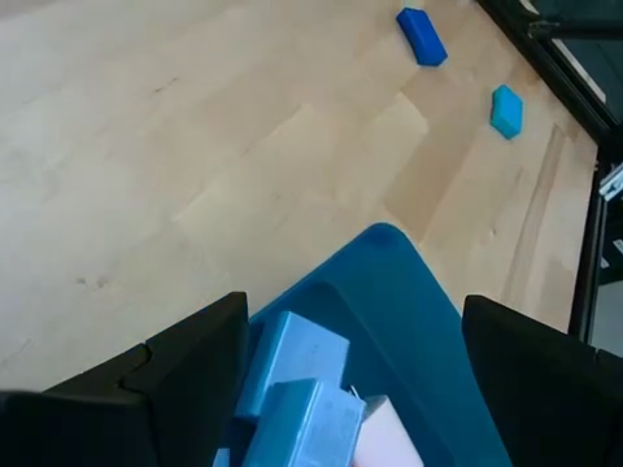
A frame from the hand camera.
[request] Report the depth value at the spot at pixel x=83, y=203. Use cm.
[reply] Measured from the camera, the spot at pixel x=83, y=203 is 21.8 cm away.
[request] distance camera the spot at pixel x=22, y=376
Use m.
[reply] From the viewpoint of this photo, the spot at pixel x=22, y=376 is 0.179 m away.
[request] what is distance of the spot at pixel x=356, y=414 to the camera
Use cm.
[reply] The spot at pixel x=356, y=414 lies at roughly 16.8 cm from the camera.
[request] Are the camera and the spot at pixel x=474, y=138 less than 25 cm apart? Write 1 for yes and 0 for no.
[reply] 0
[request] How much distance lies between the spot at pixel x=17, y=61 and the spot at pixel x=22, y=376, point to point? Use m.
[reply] The Euclidean distance from the spot at pixel x=17, y=61 to the spot at pixel x=22, y=376 measures 0.165 m.
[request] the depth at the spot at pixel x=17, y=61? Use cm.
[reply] The estimated depth of the spot at pixel x=17, y=61 from the camera is 22.7 cm.
